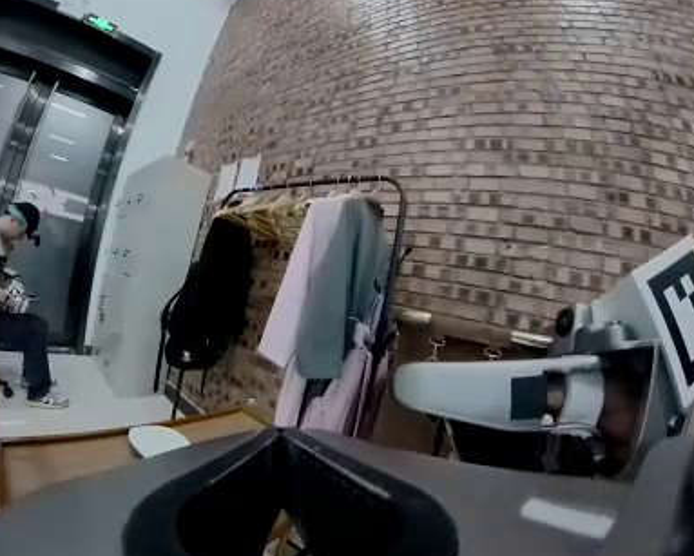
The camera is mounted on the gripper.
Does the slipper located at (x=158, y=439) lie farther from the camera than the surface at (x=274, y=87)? No.
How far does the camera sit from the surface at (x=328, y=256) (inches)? Its depth is about 29.8 inches.
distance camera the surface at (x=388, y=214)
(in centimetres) Its depth is about 122.5 centimetres.
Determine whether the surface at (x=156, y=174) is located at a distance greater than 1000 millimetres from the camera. Yes.
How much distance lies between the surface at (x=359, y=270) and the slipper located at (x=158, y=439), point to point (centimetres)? About 72.7 centimetres, straight-line.
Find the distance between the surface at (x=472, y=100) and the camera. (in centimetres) It's roughly 112.7 centimetres from the lens.
